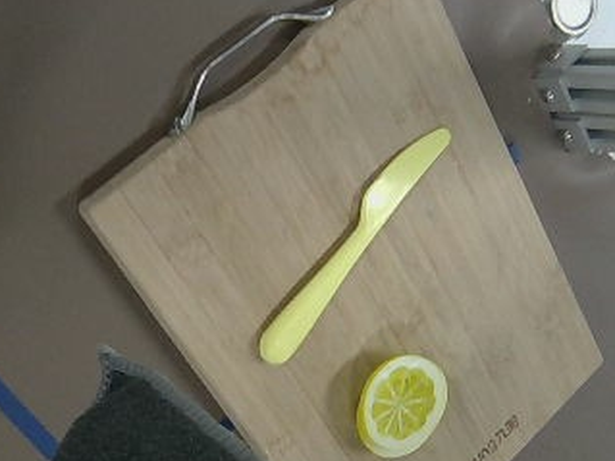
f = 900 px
| the spot at (270, 143) distance from lens | 47.5 cm |
| estimated depth of the spot at (112, 153) | 44.3 cm |
| line length the spot at (270, 143) to the spot at (550, 226) | 23.7 cm |
| farthest of the spot at (550, 226) and the spot at (290, 168) | the spot at (550, 226) |
| lens-to-spot at (272, 222) distance | 48.4 cm |
| which farther the spot at (465, 276) or the spot at (62, 83) | the spot at (465, 276) |
| measured distance the spot at (62, 83) to the spot at (290, 168) | 13.0 cm |
